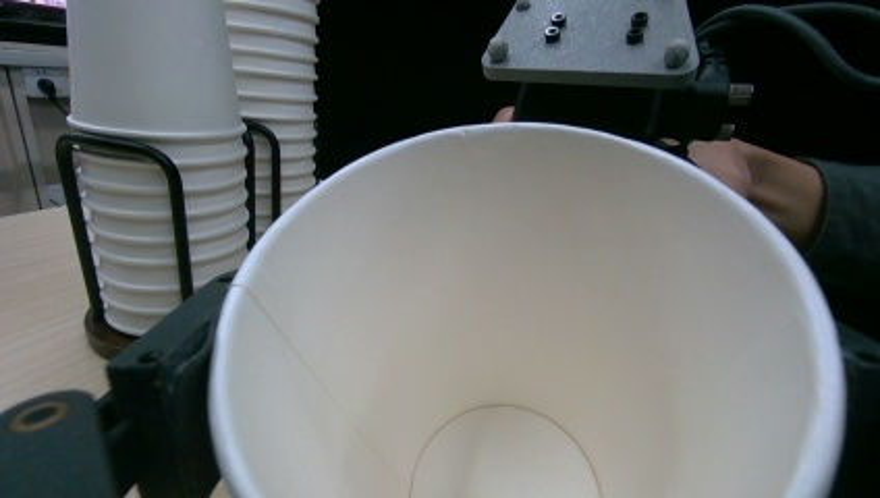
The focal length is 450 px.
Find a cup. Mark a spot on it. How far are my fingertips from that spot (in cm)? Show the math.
Where the fingertips would meet: pixel (480, 274), depth ~ 11.2 cm
Cup: pixel (519, 343), depth ~ 11.2 cm
Forward = object depth - fingertip depth = 11.2 - 11.2 = 0.0 cm
Right of the fingertips ~ 1.0 cm
Down from the fingertips ~ 1.7 cm
Distance = sqrt(forward**2 + right**2 + down**2) = sqrt(0.0**2 + 1.0**2 + 1.7**2) = 2.0 cm
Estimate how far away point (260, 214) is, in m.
0.335
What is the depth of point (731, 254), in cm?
7.2
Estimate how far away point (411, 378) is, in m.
0.113
